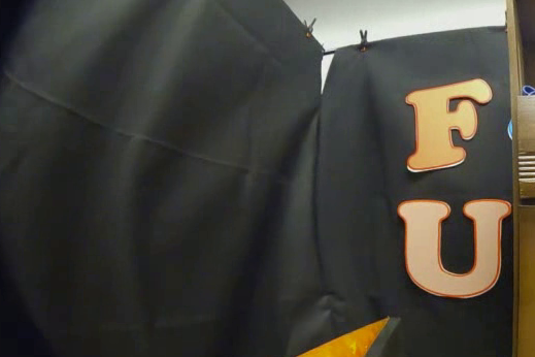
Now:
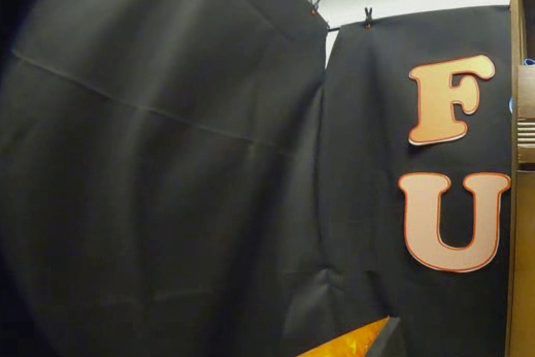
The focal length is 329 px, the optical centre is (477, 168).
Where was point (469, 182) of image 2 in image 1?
[469, 208]
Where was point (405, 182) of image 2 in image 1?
[404, 209]
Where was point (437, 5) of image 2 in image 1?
[432, 27]
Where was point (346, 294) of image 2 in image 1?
[348, 320]
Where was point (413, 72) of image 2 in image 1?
[410, 97]
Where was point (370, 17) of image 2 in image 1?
[365, 39]
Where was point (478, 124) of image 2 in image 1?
[477, 150]
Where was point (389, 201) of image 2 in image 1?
[388, 228]
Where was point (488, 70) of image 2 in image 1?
[485, 94]
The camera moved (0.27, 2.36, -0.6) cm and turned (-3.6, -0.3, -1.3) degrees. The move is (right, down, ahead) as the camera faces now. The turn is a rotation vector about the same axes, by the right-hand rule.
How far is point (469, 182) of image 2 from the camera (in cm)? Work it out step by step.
Same point in image 1: (469, 208)
Lens distortion: small
Without the rotation = (469, 208) rotated by (3.6, 0.3, 1.3) degrees = (470, 187)
Parallax in y = 187 − 182 = 5 px, too small to triangulate
Depth by eye ≈ 96.1 cm
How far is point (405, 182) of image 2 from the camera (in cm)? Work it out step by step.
Same point in image 1: (404, 209)
Lens distortion: too large to triangulate
Depth by eye ≈ 99.6 cm
